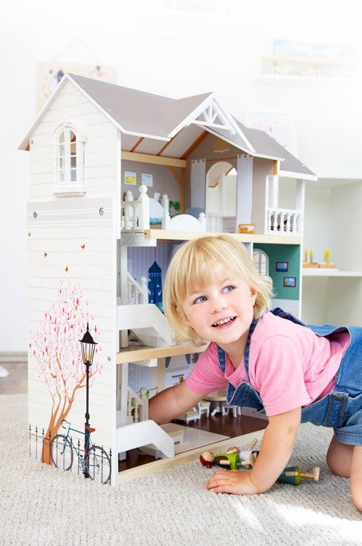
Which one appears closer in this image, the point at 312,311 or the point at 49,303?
the point at 49,303

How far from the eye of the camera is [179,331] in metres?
1.28

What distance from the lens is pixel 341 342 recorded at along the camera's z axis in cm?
124

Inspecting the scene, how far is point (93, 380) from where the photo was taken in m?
1.24

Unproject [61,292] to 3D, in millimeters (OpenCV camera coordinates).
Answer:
(-262, 42, 1319)

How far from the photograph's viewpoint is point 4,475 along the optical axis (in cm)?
126

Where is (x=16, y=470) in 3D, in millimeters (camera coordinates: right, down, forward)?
(-351, 421, 1290)

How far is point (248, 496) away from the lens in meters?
1.14

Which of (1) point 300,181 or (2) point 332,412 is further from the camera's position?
(1) point 300,181

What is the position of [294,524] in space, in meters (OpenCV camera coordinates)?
(0.19, 0.42, 1.02)

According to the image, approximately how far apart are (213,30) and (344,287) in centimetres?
133

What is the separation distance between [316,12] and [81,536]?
2527 mm

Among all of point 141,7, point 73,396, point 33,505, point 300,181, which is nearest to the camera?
point 33,505

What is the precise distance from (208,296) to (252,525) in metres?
0.41

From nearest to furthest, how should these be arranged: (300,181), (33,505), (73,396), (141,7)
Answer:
(33,505)
(73,396)
(300,181)
(141,7)

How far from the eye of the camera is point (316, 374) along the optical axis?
3.91ft

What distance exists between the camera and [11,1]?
270 centimetres

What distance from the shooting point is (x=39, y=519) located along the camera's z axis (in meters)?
1.03

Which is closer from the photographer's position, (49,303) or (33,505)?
(33,505)

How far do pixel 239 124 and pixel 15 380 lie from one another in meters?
1.31

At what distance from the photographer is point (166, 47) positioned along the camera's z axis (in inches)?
110

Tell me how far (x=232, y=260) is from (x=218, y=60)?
6.26ft

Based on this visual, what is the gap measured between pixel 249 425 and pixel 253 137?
76cm
